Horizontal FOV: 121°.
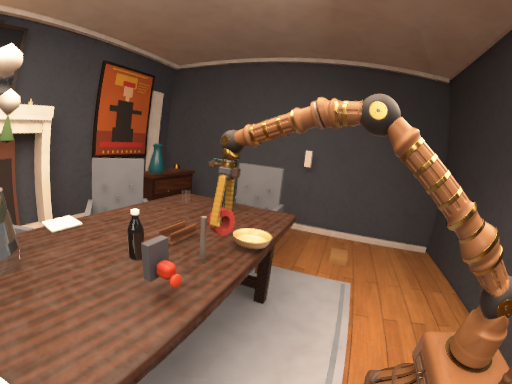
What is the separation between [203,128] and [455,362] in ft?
15.19

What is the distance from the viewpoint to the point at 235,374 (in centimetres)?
110.1

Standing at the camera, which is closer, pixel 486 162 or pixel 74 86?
pixel 486 162

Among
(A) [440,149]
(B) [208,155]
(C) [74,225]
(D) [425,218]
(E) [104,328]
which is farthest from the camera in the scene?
(B) [208,155]

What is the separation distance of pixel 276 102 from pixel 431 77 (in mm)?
2639

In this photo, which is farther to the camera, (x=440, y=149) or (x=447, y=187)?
(x=440, y=149)

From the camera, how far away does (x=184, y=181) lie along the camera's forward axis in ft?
12.65

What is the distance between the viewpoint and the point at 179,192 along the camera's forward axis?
3823 millimetres

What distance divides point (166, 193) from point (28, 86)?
2.62m

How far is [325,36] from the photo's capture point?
2601 mm

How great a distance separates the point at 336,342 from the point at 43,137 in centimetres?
357.3

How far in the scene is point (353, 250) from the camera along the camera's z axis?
3.21 metres

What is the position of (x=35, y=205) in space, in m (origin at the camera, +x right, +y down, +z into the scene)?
(-2.991, 0.183, 2.311)

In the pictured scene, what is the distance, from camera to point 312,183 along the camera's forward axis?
149.98 inches

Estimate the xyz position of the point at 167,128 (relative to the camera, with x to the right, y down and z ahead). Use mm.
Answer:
(-1845, -1324, 4694)

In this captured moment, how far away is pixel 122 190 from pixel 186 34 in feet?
8.02

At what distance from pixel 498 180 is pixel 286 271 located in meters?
2.46

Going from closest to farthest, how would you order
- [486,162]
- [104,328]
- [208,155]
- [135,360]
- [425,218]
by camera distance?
[135,360]
[104,328]
[486,162]
[425,218]
[208,155]

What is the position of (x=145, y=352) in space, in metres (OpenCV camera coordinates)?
(-0.256, 0.372, 0.433)

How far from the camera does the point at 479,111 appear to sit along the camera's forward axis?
1.90 meters

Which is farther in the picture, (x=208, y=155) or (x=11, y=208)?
(x=208, y=155)

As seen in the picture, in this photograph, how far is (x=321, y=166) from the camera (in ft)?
12.21

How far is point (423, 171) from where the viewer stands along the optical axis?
1.742ft
